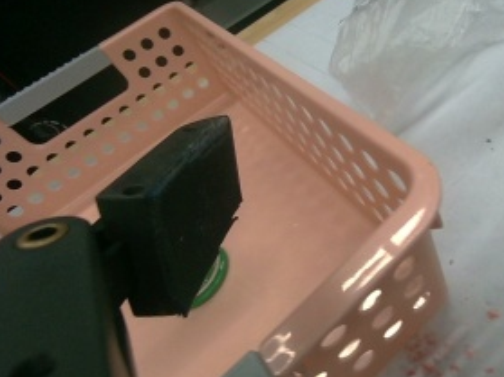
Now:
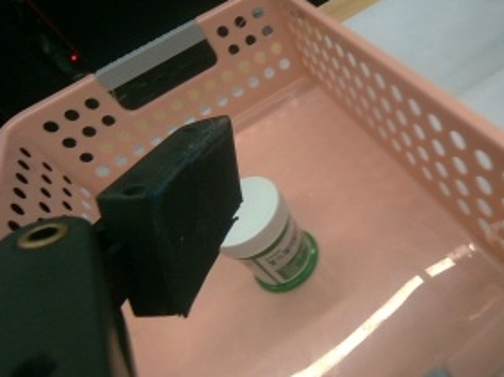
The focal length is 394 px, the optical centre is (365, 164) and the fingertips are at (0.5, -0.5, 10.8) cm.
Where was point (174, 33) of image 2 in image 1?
[76, 61]
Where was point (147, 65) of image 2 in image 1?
[49, 96]
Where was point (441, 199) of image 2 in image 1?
[360, 209]
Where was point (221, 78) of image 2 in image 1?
[135, 103]
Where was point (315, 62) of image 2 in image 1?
[231, 79]
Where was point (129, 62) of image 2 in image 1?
[28, 94]
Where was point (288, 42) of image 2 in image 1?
[202, 60]
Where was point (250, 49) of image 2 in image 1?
[162, 71]
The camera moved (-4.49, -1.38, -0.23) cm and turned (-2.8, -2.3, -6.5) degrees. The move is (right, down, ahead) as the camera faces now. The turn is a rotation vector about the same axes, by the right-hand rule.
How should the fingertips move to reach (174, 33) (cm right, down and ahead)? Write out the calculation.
In image 1: (76, 61)
Lens distortion: small
With the camera's turn undone = (76, 61) rotated by (2.8, 2.3, 6.5) degrees = (110, 12)
Parallax in x = 110 - 174 = -64 px
Pixels from centre = 110 - 365 = -255 px
Depth = (focal length * move right - pixels from centre * move ahead) / parallax = (394 * (-4.49) - (-255) * (-0.23)) / (-64) = (-1769.06 - 58.65) / (-64) = -1827.71 / (-64) = 28.6 cm
Right of the camera ~ -14.0 cm
Down from the camera ~ -9.7 cm
From the fingertips = (right, down, depth) - fingertips = (-14.0, -9.7, 28.6) - (0.5, -0.5, 10.8) = (-14.5, -9.2, 17.8) cm
If I closed now, would that point be between the fingertips? no
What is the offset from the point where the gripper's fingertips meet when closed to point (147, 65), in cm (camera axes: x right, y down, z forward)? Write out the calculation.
In image 1: (49, 96)
Lens distortion: small
With the camera's turn undone = (49, 96) rotated by (2.8, 2.3, 6.5) degrees = (81, 44)
Parallax in x = 81 - 147 = -66 px
Pixels from centre = 81 - 365 = -284 px
Depth = (focal length * move right - pixels from centre * move ahead) / parallax = (394 * (-4.49) - (-284) * (-0.23)) / (-66) = (-1769.06 - 65.32) / (-66) = -1834.38 / (-66) = 27.8 cm
Right of the camera ~ -15.5 cm
Down from the camera ~ -7.1 cm
From the fingertips = (right, down, depth) - fingertips = (-15.5, -7.1, 27.8) - (0.5, -0.5, 10.8) = (-16.0, -6.6, 17.0) cm
If I closed now, would that point be between the fingertips? no
